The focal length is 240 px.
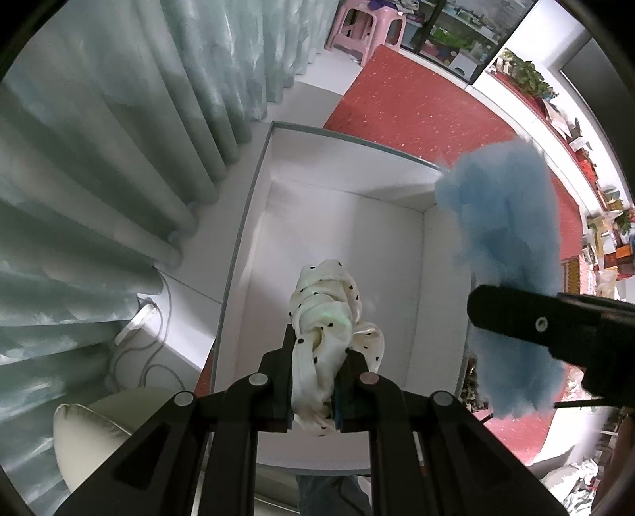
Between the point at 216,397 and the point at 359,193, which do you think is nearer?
the point at 216,397

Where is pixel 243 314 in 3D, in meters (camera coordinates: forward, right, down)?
(0.245, -0.071, 0.046)

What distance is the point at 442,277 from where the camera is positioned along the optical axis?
0.23 metres

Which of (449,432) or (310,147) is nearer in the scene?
(449,432)

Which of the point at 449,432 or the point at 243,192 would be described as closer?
the point at 449,432

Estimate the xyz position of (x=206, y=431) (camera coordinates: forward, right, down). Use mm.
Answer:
(65, -36, 55)

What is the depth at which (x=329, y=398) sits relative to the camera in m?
0.08

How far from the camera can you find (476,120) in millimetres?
353

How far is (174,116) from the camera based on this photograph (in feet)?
1.31

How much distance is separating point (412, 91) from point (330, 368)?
1.592ft

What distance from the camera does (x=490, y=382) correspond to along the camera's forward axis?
0.08m

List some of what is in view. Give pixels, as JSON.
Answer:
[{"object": "white open box", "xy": [254, 222]}]

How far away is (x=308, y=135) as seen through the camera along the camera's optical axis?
0.19m

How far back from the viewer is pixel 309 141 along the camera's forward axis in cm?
19.6

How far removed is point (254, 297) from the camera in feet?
0.83

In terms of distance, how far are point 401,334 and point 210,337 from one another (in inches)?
27.18

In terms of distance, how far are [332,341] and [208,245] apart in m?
0.81

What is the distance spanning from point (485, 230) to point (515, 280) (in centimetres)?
2.5
